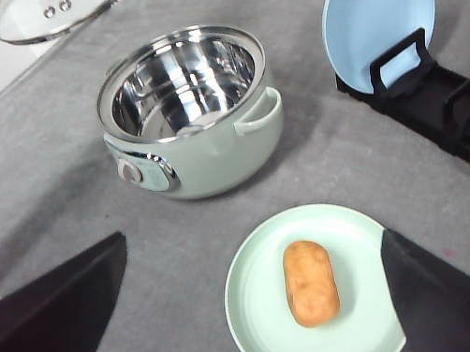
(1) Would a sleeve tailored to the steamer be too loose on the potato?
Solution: Yes.
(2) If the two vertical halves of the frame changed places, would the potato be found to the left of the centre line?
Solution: Yes.
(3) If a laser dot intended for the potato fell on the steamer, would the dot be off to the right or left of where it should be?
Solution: Left.
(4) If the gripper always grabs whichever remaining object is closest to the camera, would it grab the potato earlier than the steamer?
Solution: Yes.
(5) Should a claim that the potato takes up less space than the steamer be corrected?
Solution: No.
